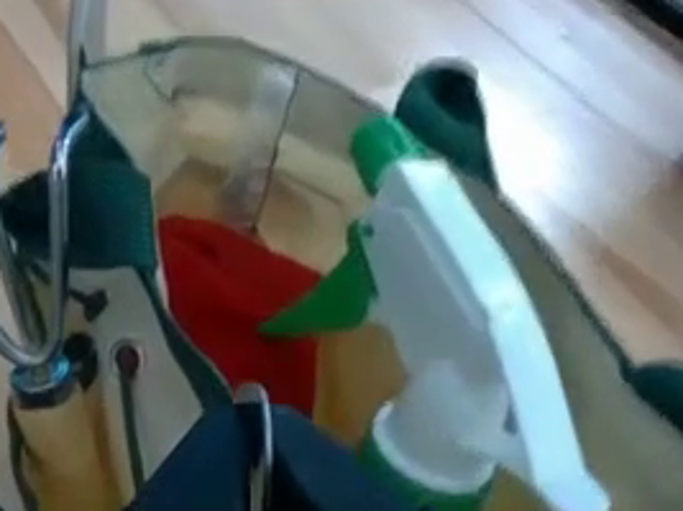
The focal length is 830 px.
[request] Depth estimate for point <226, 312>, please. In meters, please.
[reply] Approximately 0.24 meters
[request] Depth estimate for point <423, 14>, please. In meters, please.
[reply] Approximately 0.59 meters
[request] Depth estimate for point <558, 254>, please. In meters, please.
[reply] Approximately 0.45 meters
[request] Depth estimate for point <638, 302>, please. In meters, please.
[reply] Approximately 0.44 meters
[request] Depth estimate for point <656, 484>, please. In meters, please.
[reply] Approximately 0.19 meters
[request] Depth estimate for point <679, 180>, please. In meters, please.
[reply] Approximately 0.53 meters
